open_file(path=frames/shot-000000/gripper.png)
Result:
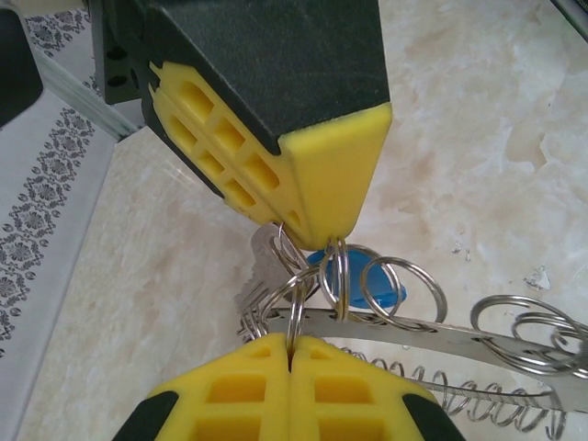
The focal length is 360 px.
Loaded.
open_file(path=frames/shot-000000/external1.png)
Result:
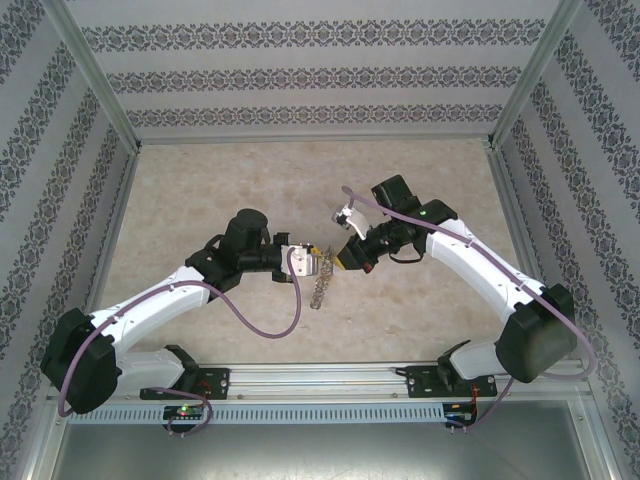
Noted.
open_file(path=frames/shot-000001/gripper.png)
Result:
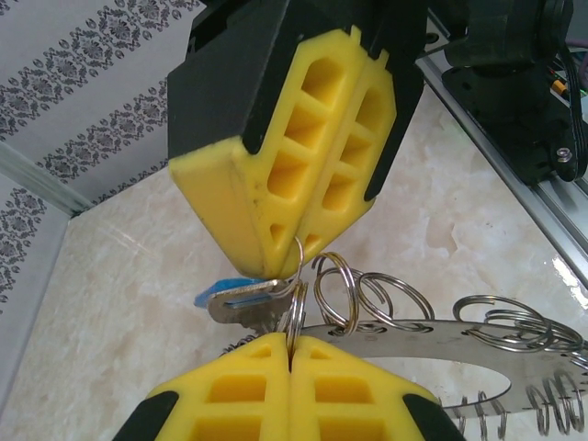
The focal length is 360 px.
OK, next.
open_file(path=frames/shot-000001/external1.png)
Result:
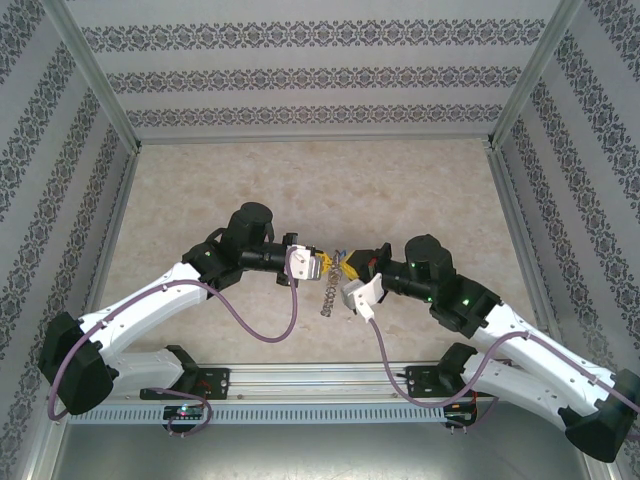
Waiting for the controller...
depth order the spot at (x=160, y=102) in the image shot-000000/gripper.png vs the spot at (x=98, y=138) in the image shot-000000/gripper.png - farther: The spot at (x=98, y=138) in the image shot-000000/gripper.png
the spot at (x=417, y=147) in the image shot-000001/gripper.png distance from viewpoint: 414 millimeters
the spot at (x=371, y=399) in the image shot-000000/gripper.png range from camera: 66 millimeters
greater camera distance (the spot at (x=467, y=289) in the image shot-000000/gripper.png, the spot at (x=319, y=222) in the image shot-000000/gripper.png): The spot at (x=467, y=289) in the image shot-000000/gripper.png
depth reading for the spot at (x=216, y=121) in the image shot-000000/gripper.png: 86 millimeters
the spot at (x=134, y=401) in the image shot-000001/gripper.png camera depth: 407 millimeters
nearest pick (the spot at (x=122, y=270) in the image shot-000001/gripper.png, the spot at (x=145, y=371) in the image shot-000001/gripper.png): The spot at (x=145, y=371) in the image shot-000001/gripper.png
